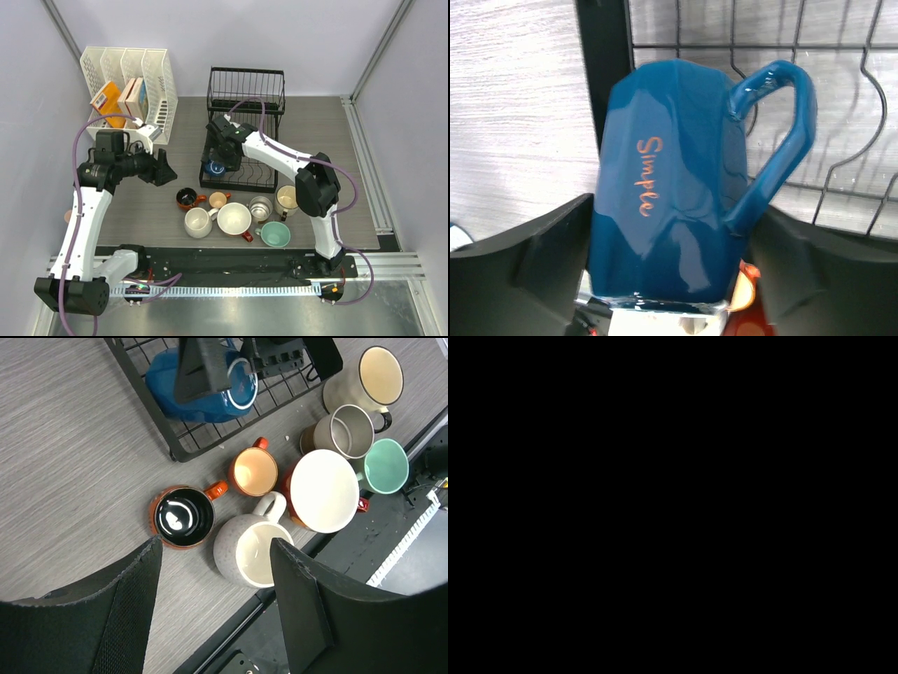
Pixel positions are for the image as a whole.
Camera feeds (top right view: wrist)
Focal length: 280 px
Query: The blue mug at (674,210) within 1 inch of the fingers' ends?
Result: No.
